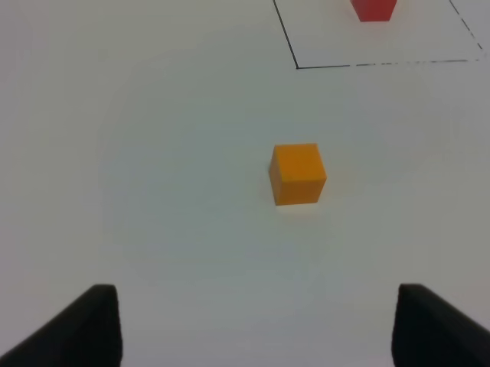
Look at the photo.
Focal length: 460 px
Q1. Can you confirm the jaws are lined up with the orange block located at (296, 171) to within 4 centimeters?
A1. No.

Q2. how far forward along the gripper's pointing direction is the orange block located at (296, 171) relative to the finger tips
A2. Estimated 10.4 inches.

